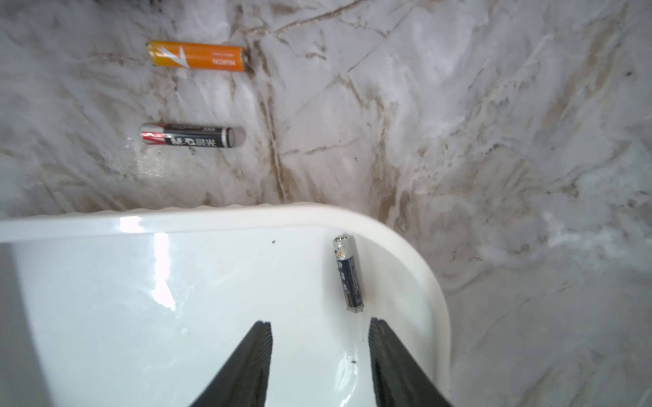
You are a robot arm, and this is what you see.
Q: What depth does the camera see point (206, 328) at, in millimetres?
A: The depth is 135 millimetres.
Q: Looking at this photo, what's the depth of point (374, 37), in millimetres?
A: I'd say 120 millimetres.
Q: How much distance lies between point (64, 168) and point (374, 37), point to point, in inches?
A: Straight line: 6.9 inches.
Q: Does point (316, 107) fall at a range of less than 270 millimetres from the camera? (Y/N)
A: Y
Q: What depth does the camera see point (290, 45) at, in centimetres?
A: Estimated at 11.7 centimetres.
